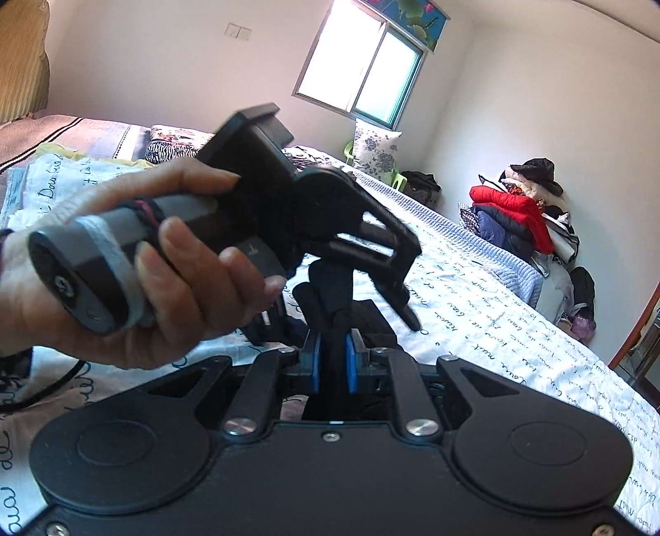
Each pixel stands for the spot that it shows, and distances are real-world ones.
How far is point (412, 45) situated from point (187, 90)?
2.05 meters

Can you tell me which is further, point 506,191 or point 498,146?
point 498,146

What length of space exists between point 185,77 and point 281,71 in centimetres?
68.2

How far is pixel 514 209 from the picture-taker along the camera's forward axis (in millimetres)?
1701

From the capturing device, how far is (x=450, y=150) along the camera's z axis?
9.304 ft

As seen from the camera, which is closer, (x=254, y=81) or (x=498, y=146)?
(x=254, y=81)

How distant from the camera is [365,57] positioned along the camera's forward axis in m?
2.12

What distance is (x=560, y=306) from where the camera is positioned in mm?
1624

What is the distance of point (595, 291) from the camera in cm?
173.2

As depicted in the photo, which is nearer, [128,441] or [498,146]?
[128,441]

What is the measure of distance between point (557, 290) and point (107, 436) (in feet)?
7.26

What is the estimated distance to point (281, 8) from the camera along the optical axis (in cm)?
153.9

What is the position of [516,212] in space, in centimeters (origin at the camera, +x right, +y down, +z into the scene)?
(117.3, -34.9, 168.4)

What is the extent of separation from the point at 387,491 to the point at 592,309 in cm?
251.7

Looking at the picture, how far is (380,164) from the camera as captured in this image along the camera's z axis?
7.970 feet

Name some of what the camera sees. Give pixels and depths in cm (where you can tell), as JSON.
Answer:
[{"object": "quilt", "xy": [495, 321], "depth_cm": 46.1}, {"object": "window", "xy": [362, 70]}, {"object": "black pants", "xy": [330, 288]}]

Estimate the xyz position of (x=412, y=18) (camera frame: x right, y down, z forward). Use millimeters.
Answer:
(729, -2254, 2037)

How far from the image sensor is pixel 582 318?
1.61 meters
